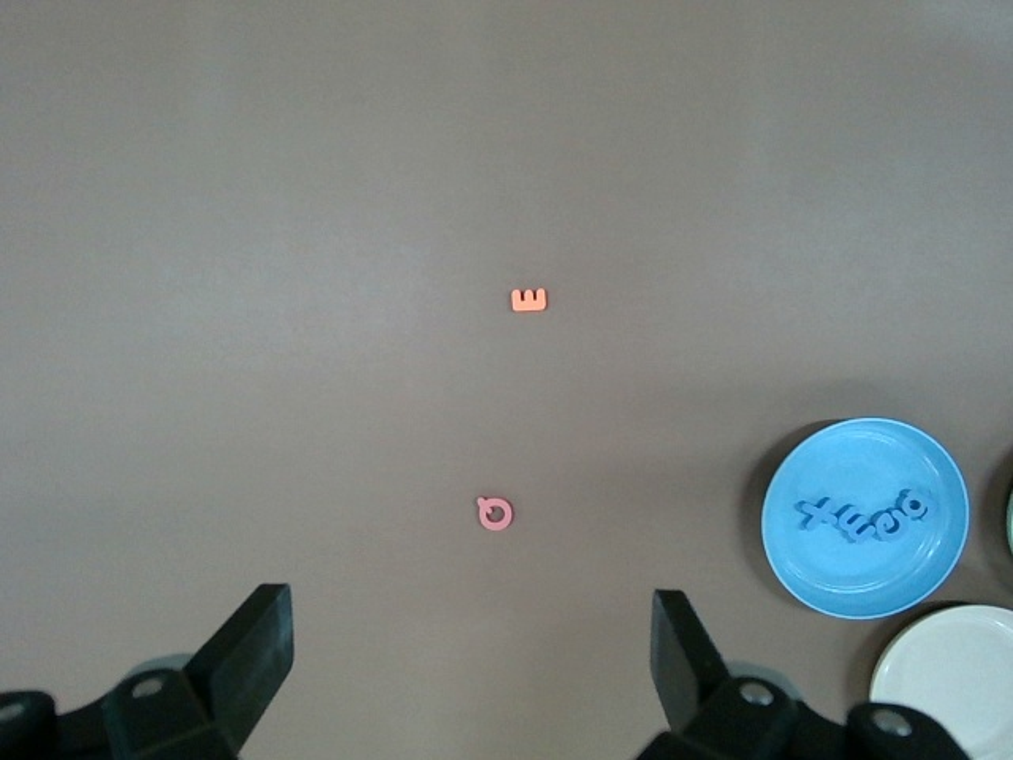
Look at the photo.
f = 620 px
width of the blue plate at (x=866, y=510) - 19cm
